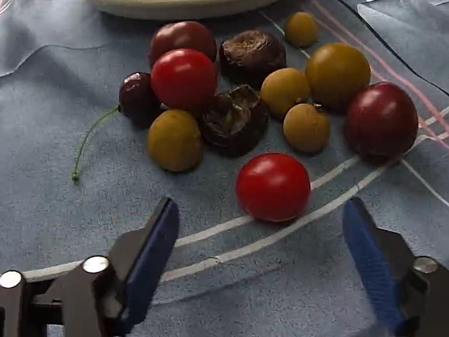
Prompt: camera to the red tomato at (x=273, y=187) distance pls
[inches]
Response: Approximately 4.8 inches.

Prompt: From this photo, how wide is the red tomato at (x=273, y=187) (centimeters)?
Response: roughly 3.1 centimeters

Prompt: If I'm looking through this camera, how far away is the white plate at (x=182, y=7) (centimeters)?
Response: About 20.0 centimeters.

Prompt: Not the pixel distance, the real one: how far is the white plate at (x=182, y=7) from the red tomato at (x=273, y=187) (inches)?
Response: Looks like 5.7 inches.

